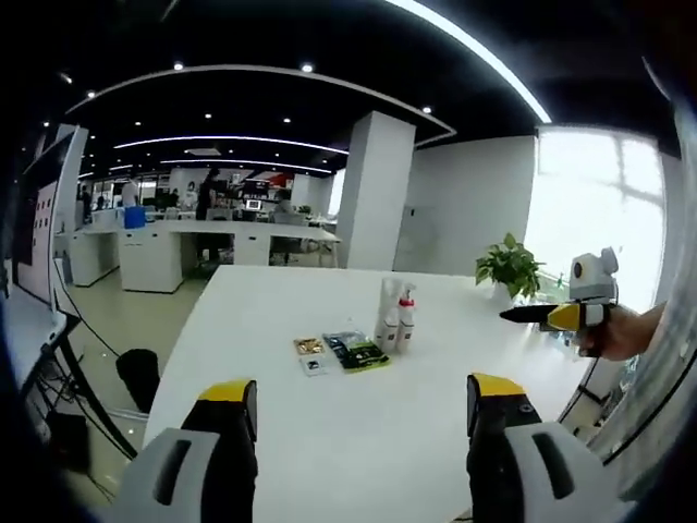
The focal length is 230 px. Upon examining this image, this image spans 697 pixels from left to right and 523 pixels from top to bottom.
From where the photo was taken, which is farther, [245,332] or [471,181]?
[471,181]

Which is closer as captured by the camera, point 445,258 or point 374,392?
point 374,392

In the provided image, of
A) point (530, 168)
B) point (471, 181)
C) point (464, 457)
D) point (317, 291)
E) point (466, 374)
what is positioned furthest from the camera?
point (471, 181)

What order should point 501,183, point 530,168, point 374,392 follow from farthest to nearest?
1. point 501,183
2. point 530,168
3. point 374,392

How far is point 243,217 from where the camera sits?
3.552m

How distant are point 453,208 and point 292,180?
4.195 metres

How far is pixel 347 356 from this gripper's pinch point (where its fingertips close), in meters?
0.398

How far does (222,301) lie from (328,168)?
5611 mm

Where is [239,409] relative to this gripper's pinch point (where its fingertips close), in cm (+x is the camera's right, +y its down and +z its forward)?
(-4.4, 0.2, -5.4)

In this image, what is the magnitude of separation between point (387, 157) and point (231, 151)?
4.506 metres

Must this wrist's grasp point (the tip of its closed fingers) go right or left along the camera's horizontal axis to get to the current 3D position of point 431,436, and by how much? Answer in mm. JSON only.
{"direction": "right", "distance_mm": 124}

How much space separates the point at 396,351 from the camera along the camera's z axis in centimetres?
54.6

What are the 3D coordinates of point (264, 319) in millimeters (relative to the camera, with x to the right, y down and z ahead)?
(-264, 122, 598)

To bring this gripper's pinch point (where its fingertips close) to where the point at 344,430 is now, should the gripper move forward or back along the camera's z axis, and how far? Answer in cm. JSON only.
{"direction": "forward", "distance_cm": 17.7}

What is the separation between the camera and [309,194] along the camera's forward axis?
580.2cm

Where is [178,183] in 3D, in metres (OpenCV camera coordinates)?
(-4.862, -2.492, 4.392)

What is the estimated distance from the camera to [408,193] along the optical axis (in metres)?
3.830

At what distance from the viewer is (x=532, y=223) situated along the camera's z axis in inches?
78.22

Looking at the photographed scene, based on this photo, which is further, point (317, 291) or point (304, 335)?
point (317, 291)

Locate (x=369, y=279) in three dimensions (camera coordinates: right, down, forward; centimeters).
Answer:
(5.6, 1.7, 115.7)

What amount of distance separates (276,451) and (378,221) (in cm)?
290.9

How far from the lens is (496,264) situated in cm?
104.0

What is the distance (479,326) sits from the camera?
77.3 cm

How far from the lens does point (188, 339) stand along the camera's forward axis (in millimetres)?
418

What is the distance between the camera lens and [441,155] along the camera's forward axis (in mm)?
3129

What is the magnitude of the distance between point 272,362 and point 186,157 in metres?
6.539

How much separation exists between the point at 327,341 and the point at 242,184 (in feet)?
15.665
